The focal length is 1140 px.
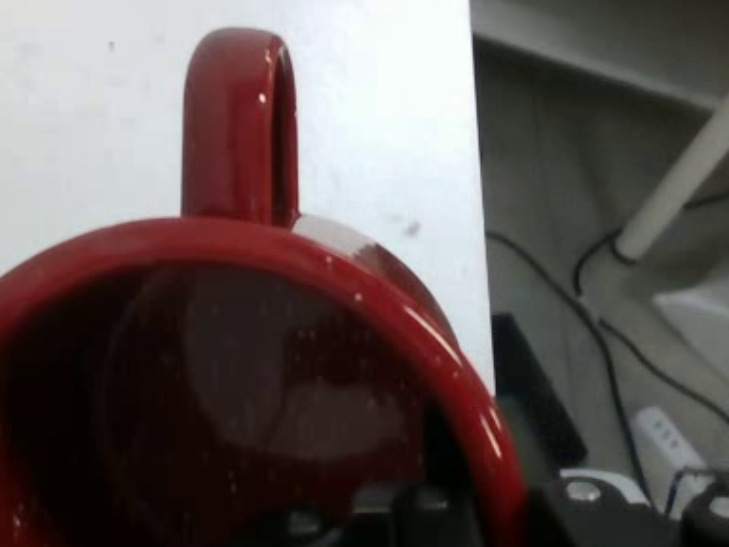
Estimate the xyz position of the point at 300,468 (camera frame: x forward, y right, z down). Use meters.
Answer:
(0.229, -0.013, 0.039)

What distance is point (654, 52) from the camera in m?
1.573

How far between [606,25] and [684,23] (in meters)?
0.141

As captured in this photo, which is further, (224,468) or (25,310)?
(224,468)

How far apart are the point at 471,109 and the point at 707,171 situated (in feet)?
2.785

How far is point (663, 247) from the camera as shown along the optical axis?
1.678m

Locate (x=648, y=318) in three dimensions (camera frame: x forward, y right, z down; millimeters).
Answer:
(1575, 379, 61)

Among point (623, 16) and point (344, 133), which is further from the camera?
point (623, 16)

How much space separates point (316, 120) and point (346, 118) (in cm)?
2.1

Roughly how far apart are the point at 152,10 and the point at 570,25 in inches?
37.04

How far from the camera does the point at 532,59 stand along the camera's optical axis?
6.091 feet

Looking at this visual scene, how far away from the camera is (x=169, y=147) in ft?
2.088

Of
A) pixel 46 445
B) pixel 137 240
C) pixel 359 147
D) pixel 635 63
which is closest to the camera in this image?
pixel 137 240

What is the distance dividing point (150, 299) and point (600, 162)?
1.596 m

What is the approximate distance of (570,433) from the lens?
1347mm

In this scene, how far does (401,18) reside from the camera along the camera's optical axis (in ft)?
2.581

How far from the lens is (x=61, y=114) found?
2.038 feet

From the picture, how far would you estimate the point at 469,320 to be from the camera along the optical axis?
638 millimetres

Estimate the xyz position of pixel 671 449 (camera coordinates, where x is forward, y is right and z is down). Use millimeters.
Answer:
(1440, 376, 217)

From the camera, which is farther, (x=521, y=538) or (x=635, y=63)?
(x=635, y=63)

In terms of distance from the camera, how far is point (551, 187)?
66.13 inches

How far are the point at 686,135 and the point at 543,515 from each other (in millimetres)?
1816

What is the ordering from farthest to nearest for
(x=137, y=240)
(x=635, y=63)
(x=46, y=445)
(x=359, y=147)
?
(x=635, y=63)
(x=359, y=147)
(x=46, y=445)
(x=137, y=240)
